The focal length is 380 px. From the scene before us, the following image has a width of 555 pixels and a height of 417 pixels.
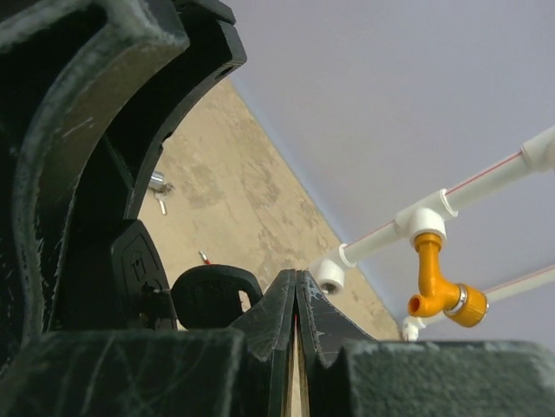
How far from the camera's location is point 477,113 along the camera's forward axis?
644 millimetres

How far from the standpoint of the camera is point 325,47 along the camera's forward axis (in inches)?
28.92

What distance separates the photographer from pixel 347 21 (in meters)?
0.70

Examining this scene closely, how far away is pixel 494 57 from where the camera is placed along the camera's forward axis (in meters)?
0.60

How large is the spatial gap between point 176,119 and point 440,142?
0.67 m

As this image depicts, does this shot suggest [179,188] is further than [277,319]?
Yes

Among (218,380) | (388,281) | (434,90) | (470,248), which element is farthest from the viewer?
(388,281)

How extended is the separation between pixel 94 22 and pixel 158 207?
0.50 metres

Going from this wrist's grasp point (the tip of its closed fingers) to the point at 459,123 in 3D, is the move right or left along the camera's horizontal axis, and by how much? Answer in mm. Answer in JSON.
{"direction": "right", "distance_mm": 322}

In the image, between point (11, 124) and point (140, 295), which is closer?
point (11, 124)

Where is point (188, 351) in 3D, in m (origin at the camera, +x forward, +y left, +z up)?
(0.033, 0.008, -0.012)

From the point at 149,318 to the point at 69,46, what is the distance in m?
0.08

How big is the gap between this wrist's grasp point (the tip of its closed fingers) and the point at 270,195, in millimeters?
588

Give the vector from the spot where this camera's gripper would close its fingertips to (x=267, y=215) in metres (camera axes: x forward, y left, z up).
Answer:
(0.550, 0.025, 0.014)

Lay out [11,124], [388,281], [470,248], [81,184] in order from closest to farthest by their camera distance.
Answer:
[11,124] < [81,184] < [470,248] < [388,281]

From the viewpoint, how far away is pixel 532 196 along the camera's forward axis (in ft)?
2.10

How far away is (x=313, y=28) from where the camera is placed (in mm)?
734

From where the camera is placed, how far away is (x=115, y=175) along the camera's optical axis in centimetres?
11.8

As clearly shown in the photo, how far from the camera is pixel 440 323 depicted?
2.669 ft

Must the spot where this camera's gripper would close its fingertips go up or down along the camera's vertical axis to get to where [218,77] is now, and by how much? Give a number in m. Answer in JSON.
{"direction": "up", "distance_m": 0.069}

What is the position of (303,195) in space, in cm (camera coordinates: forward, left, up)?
(81.4, -5.8, 2.9)

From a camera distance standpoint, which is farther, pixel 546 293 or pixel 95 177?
pixel 546 293

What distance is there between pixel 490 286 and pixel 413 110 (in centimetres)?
38.2

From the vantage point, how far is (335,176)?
0.82 metres

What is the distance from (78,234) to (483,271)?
781 millimetres

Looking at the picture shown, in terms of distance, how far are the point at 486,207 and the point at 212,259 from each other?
1.666 feet

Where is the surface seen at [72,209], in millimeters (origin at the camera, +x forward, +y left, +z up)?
(107, 56, 0)
